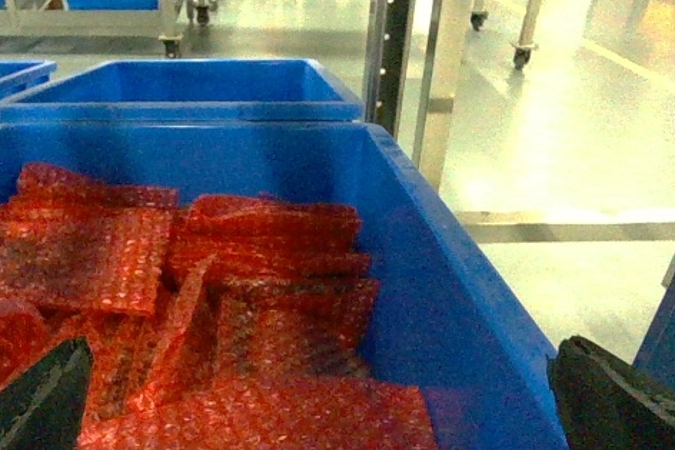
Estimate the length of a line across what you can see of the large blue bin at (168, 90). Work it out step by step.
True size ≈ 34.8 cm
Endpoints: (27, 90), (349, 90)
Size in the image = 349 - 27 = 322 px
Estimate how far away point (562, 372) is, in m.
0.10
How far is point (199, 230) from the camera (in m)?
0.44
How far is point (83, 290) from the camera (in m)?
0.38
